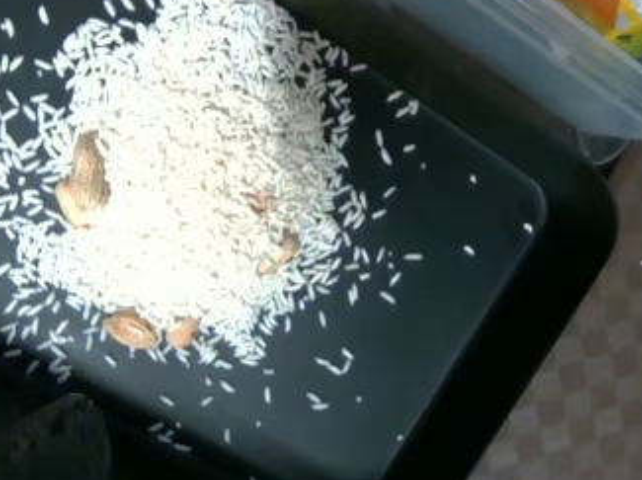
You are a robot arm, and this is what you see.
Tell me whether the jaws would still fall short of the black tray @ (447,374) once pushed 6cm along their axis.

Yes

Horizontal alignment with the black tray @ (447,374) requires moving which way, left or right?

right

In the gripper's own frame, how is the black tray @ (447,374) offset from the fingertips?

2.3cm to the right, 11.0cm down, 13.8cm forward

